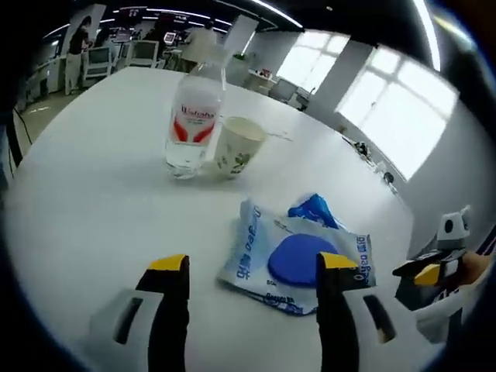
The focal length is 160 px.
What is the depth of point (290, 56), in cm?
335.9
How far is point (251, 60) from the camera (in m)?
4.638
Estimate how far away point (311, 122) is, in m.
1.019
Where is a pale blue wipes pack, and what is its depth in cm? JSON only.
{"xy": [262, 230], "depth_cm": 19.3}
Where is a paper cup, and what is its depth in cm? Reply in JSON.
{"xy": [242, 139], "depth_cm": 20.2}
